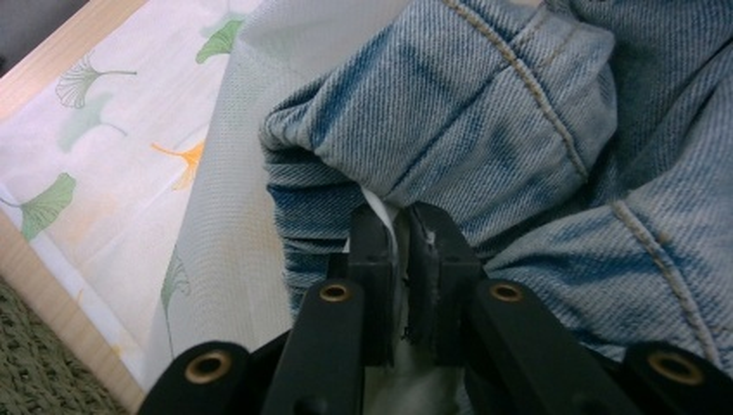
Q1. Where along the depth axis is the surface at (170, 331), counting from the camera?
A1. 19.5 cm.

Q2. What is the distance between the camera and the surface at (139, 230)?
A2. 22.8 cm.

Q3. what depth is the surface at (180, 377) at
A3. 5.2 cm.

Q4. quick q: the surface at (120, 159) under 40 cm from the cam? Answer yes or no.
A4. Yes.

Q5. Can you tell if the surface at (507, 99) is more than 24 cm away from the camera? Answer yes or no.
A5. No.

